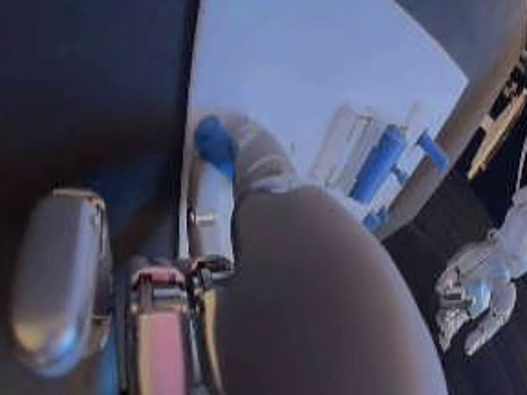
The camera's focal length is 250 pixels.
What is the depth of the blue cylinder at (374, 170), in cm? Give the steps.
Actual size ≈ 6.3 cm
Opposite edges: (357, 201), (399, 130)
Apparent size = √((399 − 357)² + (201 − 130)²) = 82 px
Depth = focal length × actual size ÷ apparent size = 250 × 6.3 ÷ 82 = 19.2 cm
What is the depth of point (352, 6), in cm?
10.6
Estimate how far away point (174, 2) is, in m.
0.073
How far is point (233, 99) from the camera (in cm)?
11.3
